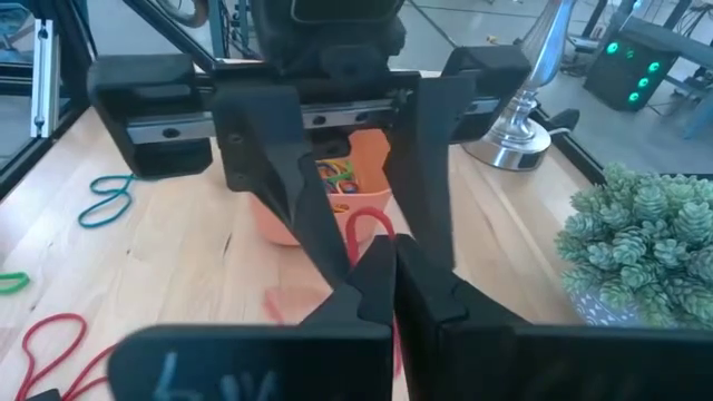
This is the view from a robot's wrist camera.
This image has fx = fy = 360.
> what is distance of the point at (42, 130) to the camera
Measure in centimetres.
44.8 cm
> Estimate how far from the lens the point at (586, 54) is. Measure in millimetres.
3976 mm
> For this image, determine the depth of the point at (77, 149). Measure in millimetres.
439 mm
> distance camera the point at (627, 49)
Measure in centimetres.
320.9 cm
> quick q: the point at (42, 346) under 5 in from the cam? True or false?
False
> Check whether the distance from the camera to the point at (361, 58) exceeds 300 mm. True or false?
False
